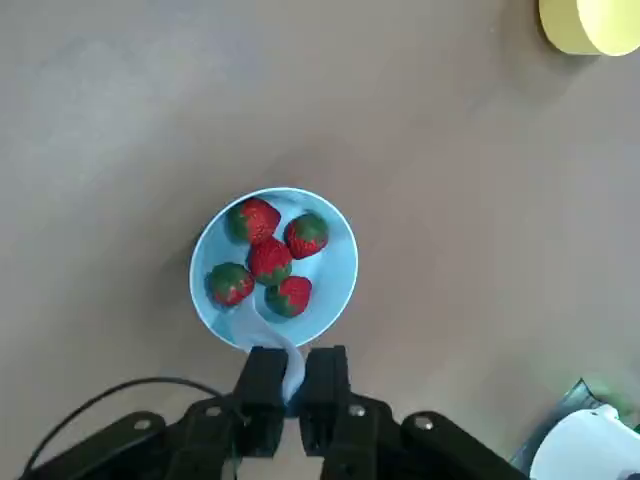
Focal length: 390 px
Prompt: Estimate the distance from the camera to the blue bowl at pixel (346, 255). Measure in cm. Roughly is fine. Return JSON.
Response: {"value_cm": 29}

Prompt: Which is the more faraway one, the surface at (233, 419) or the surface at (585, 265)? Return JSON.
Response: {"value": "surface at (585, 265)"}

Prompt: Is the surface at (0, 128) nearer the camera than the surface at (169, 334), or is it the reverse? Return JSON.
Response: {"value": "surface at (0, 128)"}

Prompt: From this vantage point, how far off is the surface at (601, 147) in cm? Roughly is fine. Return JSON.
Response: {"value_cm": 43}

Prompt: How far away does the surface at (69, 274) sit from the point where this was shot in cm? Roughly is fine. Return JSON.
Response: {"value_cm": 26}

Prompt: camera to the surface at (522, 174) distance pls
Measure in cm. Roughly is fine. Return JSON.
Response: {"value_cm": 40}

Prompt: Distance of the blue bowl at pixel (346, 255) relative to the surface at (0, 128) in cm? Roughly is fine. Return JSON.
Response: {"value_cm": 23}

